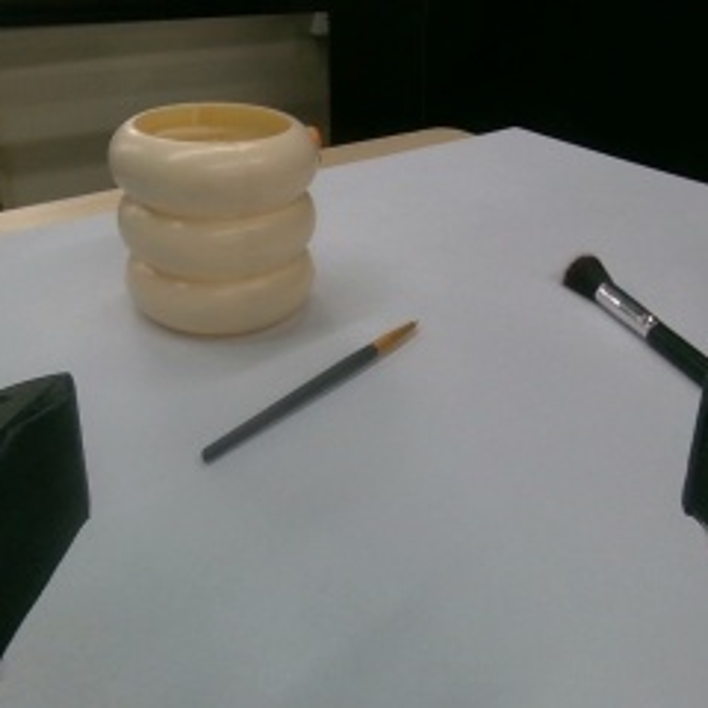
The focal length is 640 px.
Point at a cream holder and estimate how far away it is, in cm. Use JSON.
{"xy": [210, 160], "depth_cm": 28.2}
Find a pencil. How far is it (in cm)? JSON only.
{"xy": [379, 346], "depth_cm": 32.4}
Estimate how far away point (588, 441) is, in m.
0.277
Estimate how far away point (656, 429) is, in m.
0.285
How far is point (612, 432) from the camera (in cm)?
28.3
